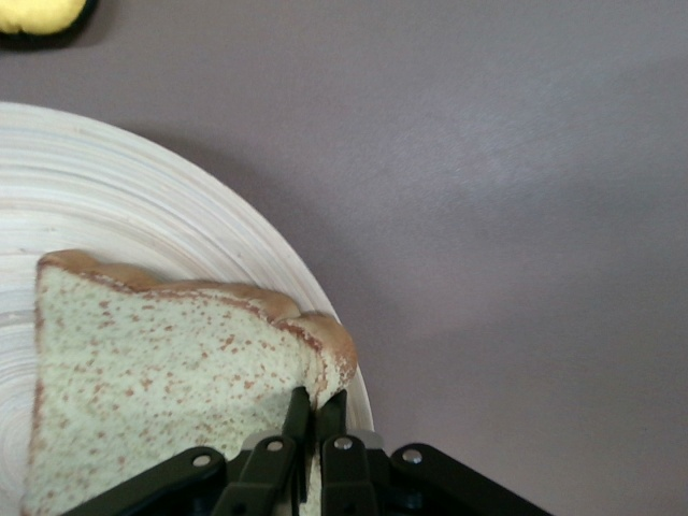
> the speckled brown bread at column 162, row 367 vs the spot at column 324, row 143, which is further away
The spot at column 324, row 143
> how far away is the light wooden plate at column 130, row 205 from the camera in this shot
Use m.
About 0.158 m
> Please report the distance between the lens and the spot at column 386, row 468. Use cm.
About 11.2 cm
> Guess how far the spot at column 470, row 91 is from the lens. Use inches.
About 8.1 in
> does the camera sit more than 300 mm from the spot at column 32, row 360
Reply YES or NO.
NO
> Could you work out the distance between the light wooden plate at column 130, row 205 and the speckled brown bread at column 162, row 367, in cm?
About 6.3 cm
